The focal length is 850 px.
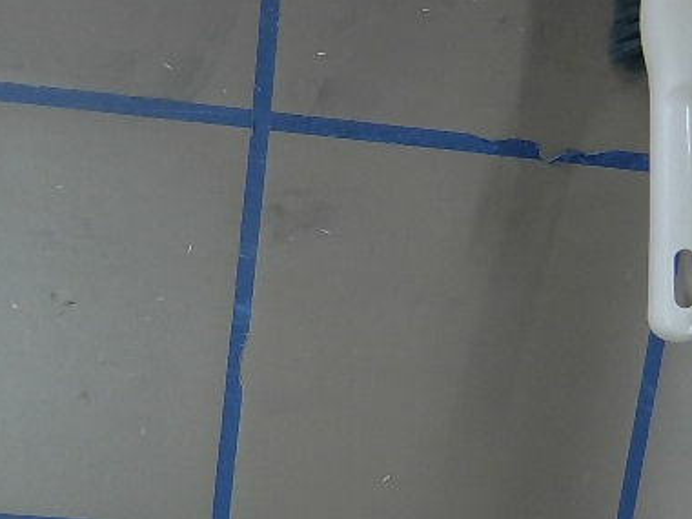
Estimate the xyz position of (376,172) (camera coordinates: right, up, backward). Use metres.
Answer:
(0.016, 0.047, -0.460)

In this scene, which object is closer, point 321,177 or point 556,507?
point 321,177

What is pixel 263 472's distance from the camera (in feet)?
1.578

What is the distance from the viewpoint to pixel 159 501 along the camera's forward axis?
0.479m

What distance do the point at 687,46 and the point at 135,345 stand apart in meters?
0.322

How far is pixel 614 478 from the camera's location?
497 mm

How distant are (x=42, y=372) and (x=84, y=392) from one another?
0.082 feet

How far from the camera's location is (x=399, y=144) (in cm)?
45.9

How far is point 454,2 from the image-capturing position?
0.450 m

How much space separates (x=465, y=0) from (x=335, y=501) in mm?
288

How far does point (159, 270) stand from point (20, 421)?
0.115 metres

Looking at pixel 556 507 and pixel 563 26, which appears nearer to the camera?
pixel 563 26

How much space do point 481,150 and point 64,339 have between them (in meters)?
0.250

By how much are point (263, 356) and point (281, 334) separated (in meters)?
0.016

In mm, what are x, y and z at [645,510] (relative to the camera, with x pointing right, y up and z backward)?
(178, -150, -501)

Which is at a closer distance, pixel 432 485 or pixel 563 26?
pixel 563 26

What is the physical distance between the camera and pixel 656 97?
1.348 feet

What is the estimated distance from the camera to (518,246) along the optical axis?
0.472 m

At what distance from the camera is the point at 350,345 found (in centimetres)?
47.3

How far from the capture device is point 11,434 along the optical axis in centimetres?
46.8

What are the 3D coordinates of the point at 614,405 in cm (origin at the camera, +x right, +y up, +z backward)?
(15.6, -8.5, -49.0)
